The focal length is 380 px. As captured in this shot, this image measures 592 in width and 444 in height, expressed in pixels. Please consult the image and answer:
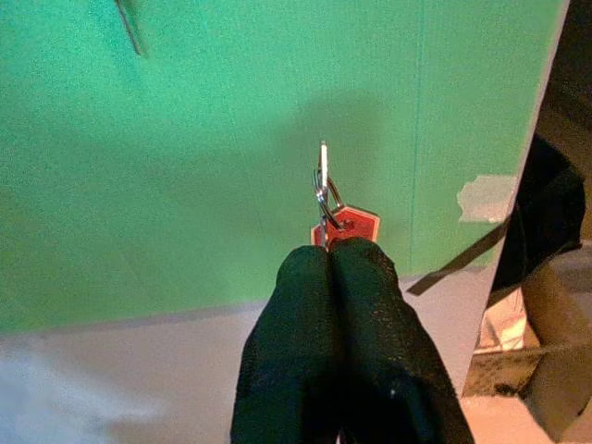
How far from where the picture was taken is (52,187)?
25.8cm

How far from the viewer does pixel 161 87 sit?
221 millimetres

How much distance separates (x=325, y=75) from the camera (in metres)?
0.223

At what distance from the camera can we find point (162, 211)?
0.896ft

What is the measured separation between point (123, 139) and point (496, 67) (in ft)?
0.771

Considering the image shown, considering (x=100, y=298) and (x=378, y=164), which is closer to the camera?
(x=378, y=164)

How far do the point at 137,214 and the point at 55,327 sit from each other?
0.174 m

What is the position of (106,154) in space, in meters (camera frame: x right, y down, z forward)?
(-0.124, -0.041, 0.245)

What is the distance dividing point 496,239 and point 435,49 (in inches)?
6.67

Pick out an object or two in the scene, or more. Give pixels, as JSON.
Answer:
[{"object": "red tag", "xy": [345, 225]}]

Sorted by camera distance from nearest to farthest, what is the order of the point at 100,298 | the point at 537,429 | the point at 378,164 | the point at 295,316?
the point at 295,316 → the point at 378,164 → the point at 100,298 → the point at 537,429

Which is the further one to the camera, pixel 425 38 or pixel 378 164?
pixel 378 164

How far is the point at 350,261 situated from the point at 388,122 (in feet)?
0.594

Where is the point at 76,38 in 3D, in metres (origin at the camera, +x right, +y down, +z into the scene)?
(-0.120, -0.098, 0.204)

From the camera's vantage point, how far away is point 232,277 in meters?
0.317

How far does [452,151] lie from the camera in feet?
0.843

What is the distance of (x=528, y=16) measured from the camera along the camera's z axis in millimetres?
210

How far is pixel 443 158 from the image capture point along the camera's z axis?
260 mm
